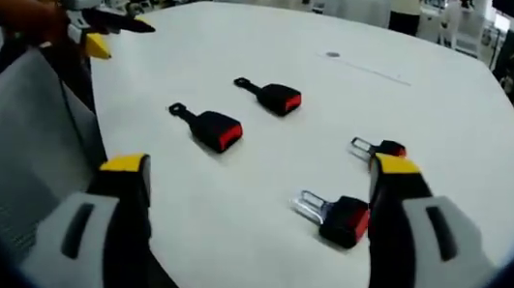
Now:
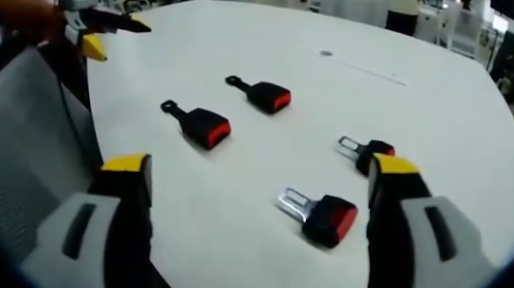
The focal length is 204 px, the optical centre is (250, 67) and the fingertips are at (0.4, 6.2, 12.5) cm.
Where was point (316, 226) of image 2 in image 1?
[332, 227]
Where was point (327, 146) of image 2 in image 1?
[340, 147]
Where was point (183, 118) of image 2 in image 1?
[193, 121]
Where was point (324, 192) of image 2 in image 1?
[341, 194]
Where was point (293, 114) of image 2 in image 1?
[304, 116]
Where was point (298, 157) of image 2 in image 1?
[311, 158]
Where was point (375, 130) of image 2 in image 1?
[383, 130]
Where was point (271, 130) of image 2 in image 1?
[282, 133]
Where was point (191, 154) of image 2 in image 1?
[201, 157]
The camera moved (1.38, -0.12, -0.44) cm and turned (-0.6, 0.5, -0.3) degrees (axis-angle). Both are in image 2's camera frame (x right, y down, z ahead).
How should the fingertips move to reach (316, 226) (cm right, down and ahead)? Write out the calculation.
Same point in image 1: (332, 227)
Lens distortion: too large to triangulate
Estimated depth ~ 14.1 cm
Right of the camera ~ 6.1 cm
Down from the camera ~ 15.0 cm
From the fingertips = (right, down, depth) - fingertips = (6.1, 15.0, 14.1) - (0.4, 6.2, 12.5) = (5.7, 8.8, 1.6) cm
Between the fingers? no
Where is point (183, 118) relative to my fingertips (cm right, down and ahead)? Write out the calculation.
Same point in image 1: (193, 121)
Lens distortion: small
Corrected for the turn = (193, 121) rotated by (0.6, -0.5, 0.3) degrees = (191, 119)
Disparity in x = 191 - 183 = 8 px, too small to triangulate
Estimated depth ~ 29.6 cm
Right of the camera ~ -10.4 cm
Down from the camera ~ 7.9 cm
From the fingertips = (right, down, depth) - fingertips = (-10.4, 7.9, 29.6) - (0.4, 6.2, 12.5) = (-10.8, 1.7, 17.1) cm
Between the fingers? no
